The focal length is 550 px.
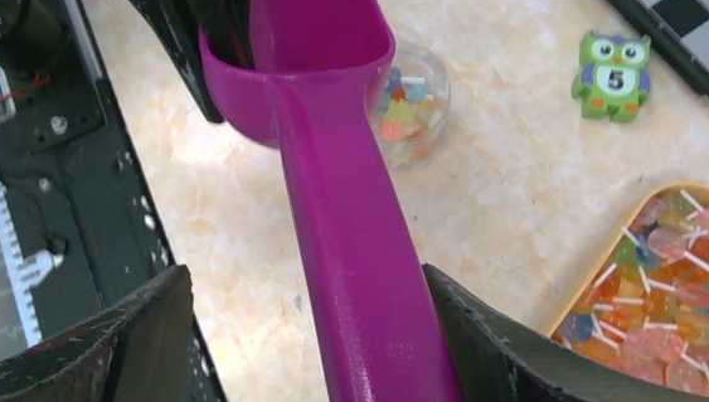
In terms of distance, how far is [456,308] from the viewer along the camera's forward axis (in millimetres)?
111

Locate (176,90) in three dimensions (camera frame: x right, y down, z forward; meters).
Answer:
(-0.158, -0.098, 0.472)

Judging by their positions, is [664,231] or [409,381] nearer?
[409,381]

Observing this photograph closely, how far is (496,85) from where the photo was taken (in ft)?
1.51

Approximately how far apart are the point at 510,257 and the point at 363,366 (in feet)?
1.13

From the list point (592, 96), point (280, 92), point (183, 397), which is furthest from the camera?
point (592, 96)

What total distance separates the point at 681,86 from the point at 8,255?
0.57 m

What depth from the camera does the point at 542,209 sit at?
0.43 metres

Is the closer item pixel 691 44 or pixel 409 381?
pixel 409 381

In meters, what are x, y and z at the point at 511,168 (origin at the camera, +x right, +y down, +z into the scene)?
(0.124, -0.026, 0.442)

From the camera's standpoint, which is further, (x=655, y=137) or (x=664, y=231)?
(x=655, y=137)

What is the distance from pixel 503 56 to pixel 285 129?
1.228 feet

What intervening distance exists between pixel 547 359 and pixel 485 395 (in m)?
0.01

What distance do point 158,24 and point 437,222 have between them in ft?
1.02

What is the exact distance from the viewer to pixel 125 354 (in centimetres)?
9.0

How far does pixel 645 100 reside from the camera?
43.7 centimetres

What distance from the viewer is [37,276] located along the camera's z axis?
42.8cm

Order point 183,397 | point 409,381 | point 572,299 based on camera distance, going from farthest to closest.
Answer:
point 183,397
point 572,299
point 409,381

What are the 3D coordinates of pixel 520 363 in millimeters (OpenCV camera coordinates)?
(25, 24, 83)

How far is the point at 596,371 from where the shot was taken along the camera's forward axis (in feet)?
0.28

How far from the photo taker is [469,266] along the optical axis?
42.4 cm

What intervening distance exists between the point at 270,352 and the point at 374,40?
300 mm

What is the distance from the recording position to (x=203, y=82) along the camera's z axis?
0.558 feet
